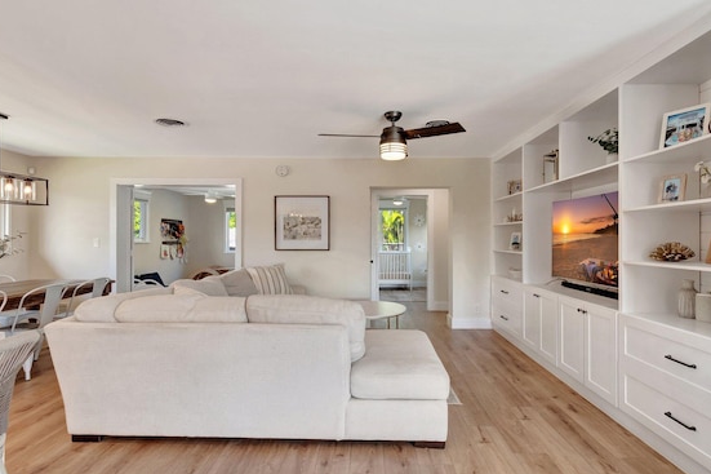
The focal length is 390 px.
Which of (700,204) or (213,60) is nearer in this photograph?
(700,204)

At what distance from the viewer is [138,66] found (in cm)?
259

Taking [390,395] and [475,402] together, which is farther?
[475,402]

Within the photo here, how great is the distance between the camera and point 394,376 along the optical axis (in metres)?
2.17

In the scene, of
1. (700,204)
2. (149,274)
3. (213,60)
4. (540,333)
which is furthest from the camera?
(149,274)

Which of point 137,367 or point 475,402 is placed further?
point 475,402

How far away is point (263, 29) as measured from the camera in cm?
210

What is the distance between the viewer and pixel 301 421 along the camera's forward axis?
2.18 meters

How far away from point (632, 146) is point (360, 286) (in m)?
3.59

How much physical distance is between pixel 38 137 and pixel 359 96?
3756 mm

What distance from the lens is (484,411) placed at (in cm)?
267

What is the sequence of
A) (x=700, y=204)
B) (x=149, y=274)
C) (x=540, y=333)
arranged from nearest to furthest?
(x=700, y=204)
(x=540, y=333)
(x=149, y=274)

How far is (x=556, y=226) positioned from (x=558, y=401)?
1780mm

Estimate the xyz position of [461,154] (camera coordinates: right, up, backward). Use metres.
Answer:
(1.41, 1.09, -5.08)

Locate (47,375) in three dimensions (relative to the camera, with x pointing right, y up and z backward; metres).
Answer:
(-2.74, -1.24, -3.56)

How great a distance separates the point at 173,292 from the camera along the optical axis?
8.95 ft

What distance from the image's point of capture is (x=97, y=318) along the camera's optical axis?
2312 millimetres

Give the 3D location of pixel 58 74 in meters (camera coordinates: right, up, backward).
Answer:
(-2.00, 1.10, -2.73)

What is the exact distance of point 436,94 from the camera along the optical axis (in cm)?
299

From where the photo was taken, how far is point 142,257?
7.88 metres

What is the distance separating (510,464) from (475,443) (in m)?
0.25

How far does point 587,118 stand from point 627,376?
2.09m

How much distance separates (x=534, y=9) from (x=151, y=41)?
2068 millimetres
